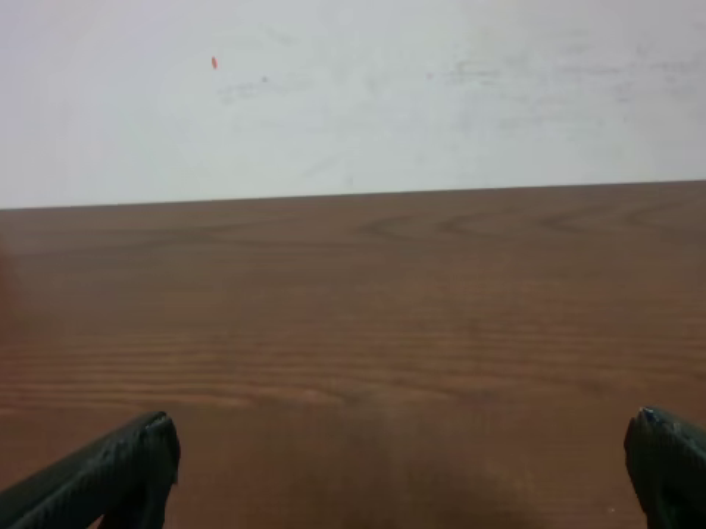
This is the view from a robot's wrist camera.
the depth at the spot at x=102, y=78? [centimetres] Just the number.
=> 59
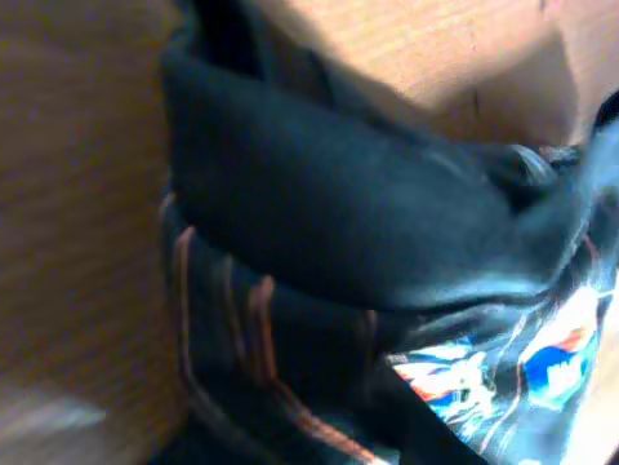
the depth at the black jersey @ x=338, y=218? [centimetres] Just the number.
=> 9
